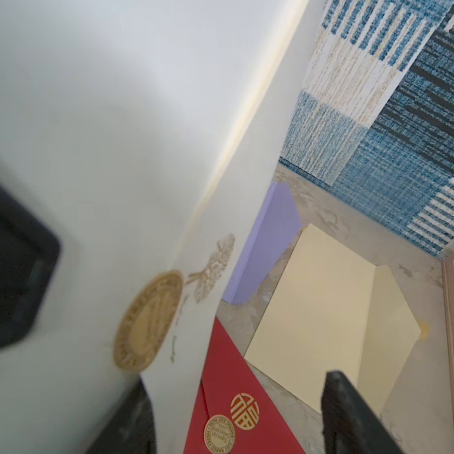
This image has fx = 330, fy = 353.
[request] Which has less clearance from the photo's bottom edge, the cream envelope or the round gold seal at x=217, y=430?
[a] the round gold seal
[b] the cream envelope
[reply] a
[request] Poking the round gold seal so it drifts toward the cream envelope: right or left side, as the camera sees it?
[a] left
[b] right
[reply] a
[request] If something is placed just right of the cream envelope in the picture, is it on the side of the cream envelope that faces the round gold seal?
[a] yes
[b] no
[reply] b
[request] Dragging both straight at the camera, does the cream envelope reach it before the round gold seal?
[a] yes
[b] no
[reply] b
